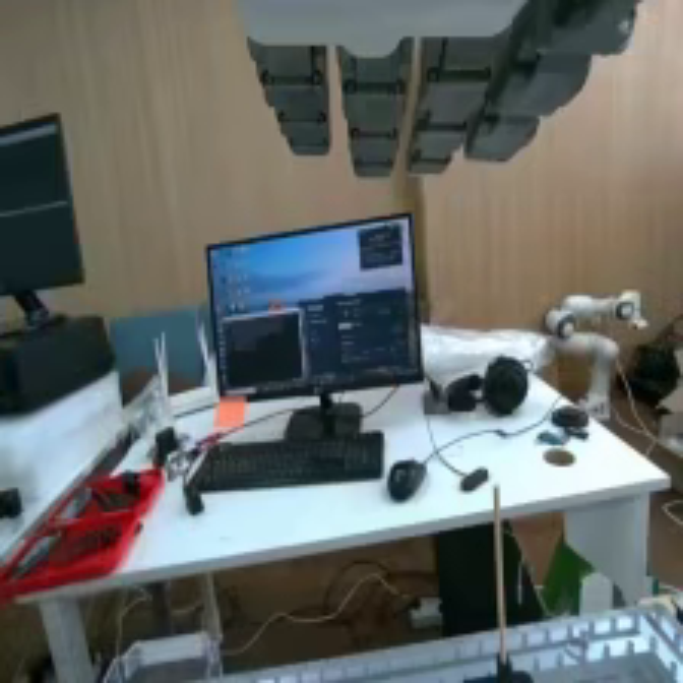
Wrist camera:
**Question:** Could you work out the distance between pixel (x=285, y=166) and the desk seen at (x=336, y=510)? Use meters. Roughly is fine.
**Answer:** 2.0

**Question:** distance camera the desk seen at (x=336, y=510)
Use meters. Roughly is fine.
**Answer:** 0.8

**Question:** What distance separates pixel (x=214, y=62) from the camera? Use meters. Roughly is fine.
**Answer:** 2.4

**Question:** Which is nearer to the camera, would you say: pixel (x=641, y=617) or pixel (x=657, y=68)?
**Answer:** pixel (x=641, y=617)

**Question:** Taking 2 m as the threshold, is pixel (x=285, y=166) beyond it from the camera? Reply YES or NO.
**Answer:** YES

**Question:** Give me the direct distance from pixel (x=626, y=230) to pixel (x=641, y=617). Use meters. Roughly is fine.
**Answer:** 2.9

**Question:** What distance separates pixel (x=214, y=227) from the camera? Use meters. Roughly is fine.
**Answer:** 2.6

